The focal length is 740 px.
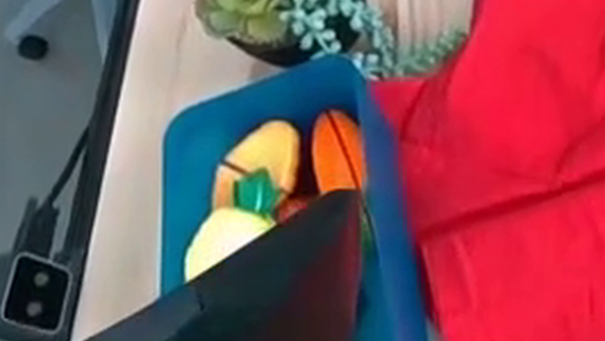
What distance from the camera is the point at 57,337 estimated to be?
0.518 metres

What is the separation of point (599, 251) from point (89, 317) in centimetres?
32.7

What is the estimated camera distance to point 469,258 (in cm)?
40.0

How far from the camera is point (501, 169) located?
1.369 ft

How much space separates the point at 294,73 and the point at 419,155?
90 mm

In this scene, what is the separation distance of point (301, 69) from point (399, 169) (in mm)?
83

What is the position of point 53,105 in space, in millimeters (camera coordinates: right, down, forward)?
(-588, -165, 1959)

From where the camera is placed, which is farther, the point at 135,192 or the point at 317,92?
the point at 135,192

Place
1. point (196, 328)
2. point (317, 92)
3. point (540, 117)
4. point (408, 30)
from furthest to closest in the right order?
point (408, 30), point (317, 92), point (540, 117), point (196, 328)

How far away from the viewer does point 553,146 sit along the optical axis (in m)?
0.408

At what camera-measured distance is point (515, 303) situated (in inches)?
15.11

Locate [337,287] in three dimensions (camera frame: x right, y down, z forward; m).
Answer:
(0.005, 0.014, 0.094)

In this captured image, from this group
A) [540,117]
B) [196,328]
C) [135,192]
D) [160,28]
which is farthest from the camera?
[160,28]

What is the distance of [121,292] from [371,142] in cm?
21.1

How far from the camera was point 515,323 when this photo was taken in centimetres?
38.1

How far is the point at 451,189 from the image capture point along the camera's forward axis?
0.428 m

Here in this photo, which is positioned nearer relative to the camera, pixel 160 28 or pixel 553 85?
pixel 553 85

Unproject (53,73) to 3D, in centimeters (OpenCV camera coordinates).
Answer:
(-60.7, -24.9, 201.0)

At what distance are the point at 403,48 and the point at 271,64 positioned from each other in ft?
0.292

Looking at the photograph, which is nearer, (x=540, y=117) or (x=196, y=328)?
(x=196, y=328)

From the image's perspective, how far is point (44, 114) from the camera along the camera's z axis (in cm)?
196.1

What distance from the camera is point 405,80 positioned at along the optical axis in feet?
1.535

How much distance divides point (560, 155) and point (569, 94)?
0.136ft
